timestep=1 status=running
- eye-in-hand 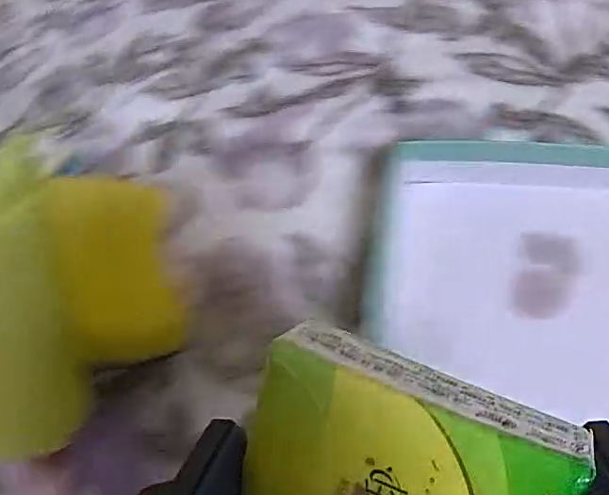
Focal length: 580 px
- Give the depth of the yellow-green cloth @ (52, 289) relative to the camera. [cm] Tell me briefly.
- The estimated depth of the yellow-green cloth @ (52, 289) from the camera is 21.8 centimeters.
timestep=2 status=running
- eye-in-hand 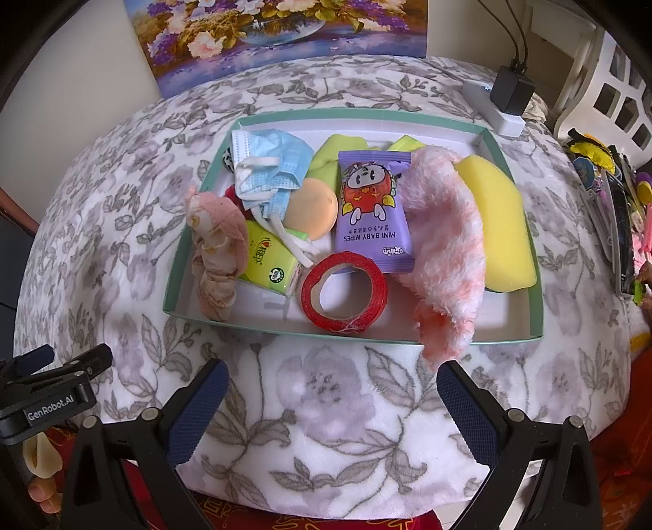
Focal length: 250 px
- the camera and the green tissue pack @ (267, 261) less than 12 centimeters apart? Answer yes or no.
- No.
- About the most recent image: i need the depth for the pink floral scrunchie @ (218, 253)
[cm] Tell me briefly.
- The camera is separated from the pink floral scrunchie @ (218, 253) by 14.5 centimeters.
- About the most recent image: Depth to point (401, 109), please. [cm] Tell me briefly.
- The range from the camera to point (401, 109) is 25.8 centimeters.
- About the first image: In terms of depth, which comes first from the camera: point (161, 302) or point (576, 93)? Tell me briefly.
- In the comparison between point (161, 302) and point (576, 93), the closer to the camera is point (161, 302).
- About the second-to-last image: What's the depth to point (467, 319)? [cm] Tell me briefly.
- Seen from the camera, point (467, 319) lies at a depth of 24.4 centimeters.
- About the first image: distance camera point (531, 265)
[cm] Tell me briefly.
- In camera coordinates, point (531, 265) has a depth of 24.8 centimeters.
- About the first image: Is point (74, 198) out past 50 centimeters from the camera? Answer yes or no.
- No.
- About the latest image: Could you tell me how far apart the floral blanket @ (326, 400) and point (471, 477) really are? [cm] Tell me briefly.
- The direct distance between the floral blanket @ (326, 400) and point (471, 477) works out to 13.7 centimeters.
